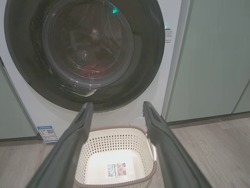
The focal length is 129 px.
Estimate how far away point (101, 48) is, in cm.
45.1
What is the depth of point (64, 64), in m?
0.47
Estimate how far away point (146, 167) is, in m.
0.50
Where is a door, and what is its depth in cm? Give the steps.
Location: (20, 65)
Opposite edges: (10, 55), (162, 55)
Apparent size = 162 - 10 = 152 px
Actual size ≈ 47.4 cm
Distance = focal length · actual size / apparent size = 129 · 47.4 / 152 = 40.2 cm
